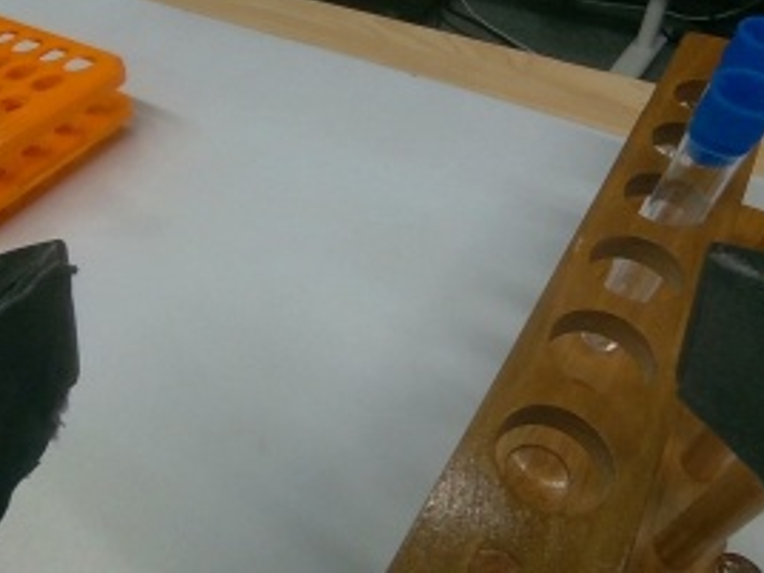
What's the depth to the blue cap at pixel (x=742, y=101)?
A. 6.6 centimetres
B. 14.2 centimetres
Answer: B
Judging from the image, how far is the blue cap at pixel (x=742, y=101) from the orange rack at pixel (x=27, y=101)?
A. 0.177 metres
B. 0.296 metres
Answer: B
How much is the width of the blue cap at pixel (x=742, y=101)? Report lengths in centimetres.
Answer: 1.5 centimetres.
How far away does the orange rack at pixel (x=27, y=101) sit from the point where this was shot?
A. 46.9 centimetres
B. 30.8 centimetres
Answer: B
